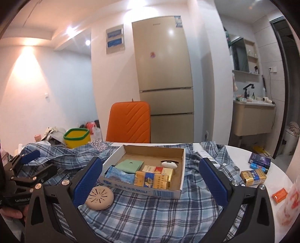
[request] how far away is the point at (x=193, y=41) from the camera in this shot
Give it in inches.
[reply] 48.9
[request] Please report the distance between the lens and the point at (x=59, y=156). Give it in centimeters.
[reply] 27.3
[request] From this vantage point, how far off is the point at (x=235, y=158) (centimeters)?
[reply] 33.2
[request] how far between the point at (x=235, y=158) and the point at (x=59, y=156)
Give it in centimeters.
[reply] 61.1
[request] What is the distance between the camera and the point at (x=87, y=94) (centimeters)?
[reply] 300.7
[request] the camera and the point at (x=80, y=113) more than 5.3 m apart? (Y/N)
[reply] N.
